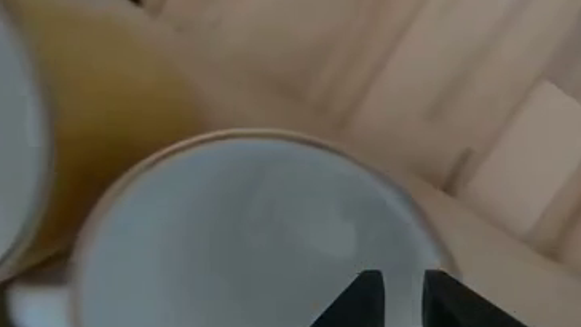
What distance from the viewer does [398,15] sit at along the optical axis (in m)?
0.266

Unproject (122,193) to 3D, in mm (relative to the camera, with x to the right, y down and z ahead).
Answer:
(-36, 7, 119)

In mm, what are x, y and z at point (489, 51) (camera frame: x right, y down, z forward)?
(102, -57, 259)

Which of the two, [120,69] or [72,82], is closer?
[72,82]

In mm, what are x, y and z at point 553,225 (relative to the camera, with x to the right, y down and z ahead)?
(140, 33, 258)

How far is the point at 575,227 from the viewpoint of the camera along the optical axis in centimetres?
25.6

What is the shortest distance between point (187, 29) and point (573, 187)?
220 millimetres

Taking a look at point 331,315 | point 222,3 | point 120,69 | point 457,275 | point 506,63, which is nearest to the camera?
point 331,315

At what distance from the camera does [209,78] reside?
0.239 meters

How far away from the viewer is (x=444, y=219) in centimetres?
22.5

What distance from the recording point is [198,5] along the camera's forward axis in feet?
0.936

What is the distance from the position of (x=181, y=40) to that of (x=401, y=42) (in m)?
0.108

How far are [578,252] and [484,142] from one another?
79mm

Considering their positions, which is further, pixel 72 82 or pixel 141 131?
pixel 141 131

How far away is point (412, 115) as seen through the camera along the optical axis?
0.880 feet

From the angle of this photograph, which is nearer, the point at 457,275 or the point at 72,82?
the point at 72,82

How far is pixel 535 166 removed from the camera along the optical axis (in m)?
0.258

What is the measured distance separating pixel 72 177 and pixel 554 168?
226 mm

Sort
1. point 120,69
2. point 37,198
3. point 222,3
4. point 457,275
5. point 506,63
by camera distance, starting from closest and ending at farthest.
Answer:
point 37,198 < point 120,69 < point 457,275 < point 506,63 < point 222,3

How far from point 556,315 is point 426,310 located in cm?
16.1

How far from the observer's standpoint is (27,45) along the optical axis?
0.125m

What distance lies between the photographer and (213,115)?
0.238 metres

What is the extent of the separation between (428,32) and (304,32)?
6.4cm
